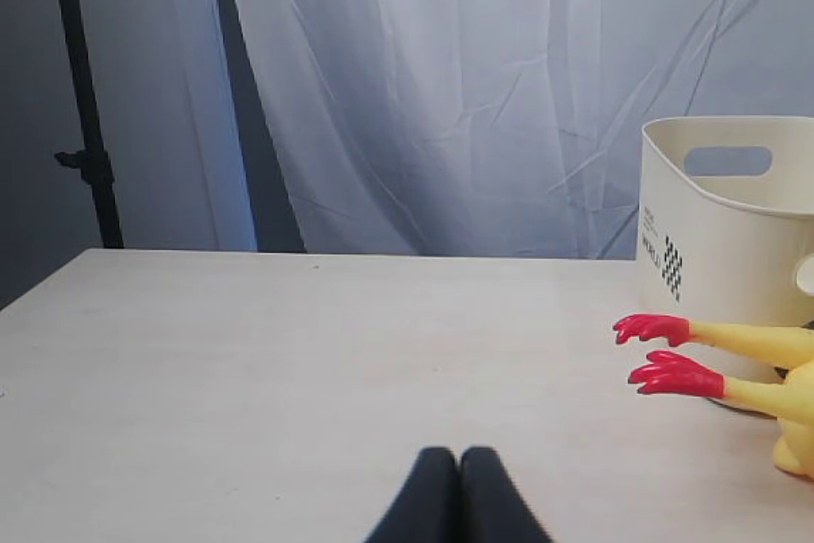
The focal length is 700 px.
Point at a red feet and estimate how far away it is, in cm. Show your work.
Pixel: (648, 327)
Opposite edges: (614, 327), (689, 331)
Size in pixels = √((689 - 614)² + (331 - 327)²) = 75 px
Real size ≈ 4.1 cm
Distance = focal length × real size / size in pixels = 700 × 4.1 / 75 = 38.3 cm
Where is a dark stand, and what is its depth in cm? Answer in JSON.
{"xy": [93, 162], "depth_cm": 77.1}
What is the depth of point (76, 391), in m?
0.495
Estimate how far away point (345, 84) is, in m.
0.848
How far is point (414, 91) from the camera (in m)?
0.813
